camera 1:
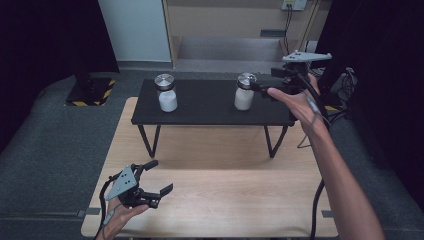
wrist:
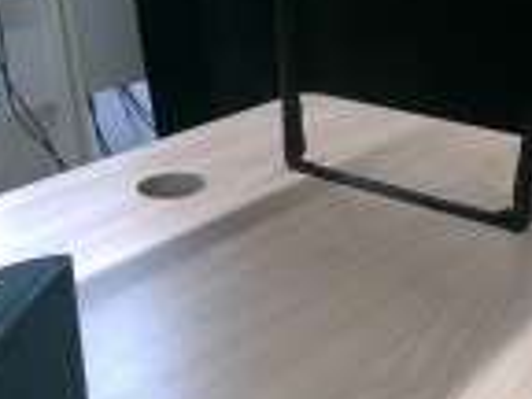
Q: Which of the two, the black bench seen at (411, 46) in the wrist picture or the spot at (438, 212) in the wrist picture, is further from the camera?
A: the black bench seen at (411, 46) in the wrist picture
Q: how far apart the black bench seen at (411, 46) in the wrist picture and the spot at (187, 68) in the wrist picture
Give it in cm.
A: 49.5 cm
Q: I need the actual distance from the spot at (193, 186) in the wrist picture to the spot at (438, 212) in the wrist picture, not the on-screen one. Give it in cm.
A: 21.0 cm
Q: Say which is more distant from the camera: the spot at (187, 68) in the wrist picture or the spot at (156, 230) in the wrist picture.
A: the spot at (187, 68) in the wrist picture
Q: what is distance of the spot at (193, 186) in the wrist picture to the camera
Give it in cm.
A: 69.5 cm
